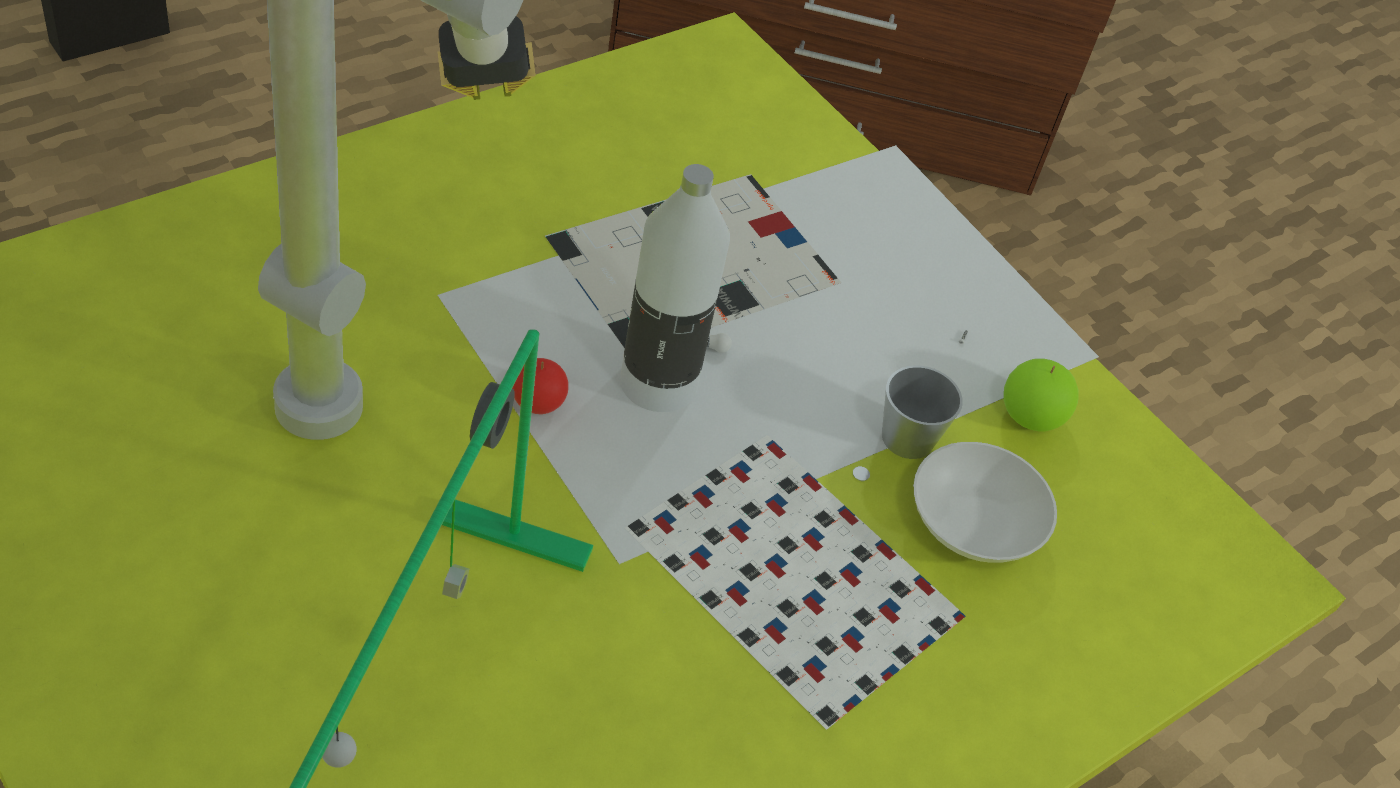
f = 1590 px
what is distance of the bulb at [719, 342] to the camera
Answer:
1.81 meters
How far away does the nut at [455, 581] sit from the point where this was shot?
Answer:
1.35 meters
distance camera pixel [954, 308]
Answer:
1.93 meters
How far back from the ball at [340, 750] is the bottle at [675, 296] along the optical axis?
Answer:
0.46 meters
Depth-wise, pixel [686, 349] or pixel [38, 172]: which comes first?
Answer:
Pixel [686, 349]
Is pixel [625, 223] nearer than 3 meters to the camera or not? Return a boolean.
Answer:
True
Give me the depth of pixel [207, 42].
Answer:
3.07 meters
